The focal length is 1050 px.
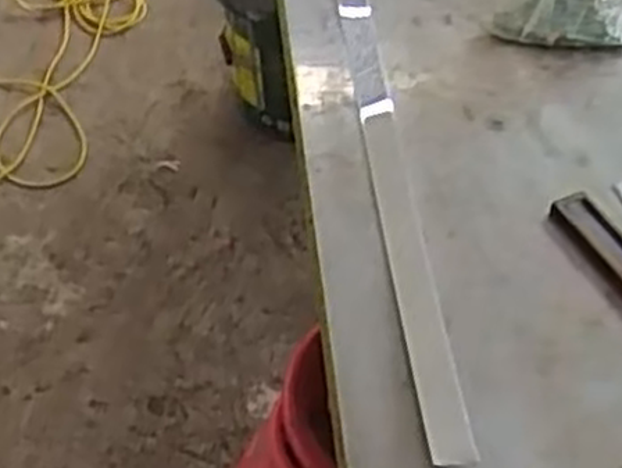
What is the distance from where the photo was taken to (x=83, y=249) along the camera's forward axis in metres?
1.676

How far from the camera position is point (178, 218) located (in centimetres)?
172.5

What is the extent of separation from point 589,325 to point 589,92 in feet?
0.775

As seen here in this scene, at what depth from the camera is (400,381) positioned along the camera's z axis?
636 millimetres

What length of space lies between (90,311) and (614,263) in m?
1.046

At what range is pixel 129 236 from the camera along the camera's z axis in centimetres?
169.0

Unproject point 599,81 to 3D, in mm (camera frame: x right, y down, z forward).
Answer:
(230, -122, 834)

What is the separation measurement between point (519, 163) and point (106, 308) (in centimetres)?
96.4

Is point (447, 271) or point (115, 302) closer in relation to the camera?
point (447, 271)

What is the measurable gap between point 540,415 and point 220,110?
4.434 feet

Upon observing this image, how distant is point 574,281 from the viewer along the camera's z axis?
690 millimetres

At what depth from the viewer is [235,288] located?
1.653 meters

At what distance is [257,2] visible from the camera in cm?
157.9

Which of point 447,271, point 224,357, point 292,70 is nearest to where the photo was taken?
point 447,271

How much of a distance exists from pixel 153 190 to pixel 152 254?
0.428ft

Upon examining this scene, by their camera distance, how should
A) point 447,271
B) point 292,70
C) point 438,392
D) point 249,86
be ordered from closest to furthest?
point 438,392 → point 447,271 → point 292,70 → point 249,86

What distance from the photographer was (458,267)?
69.8cm

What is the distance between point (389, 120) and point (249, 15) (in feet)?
2.950

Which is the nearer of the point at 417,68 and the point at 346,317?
the point at 346,317

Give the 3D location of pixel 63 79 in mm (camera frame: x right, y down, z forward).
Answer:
(-458, -285, 1905)

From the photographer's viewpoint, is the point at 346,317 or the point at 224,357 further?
the point at 224,357

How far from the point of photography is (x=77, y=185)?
1761 millimetres

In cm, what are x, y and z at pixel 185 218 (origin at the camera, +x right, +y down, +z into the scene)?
(-20.9, -2.6, 173.2)
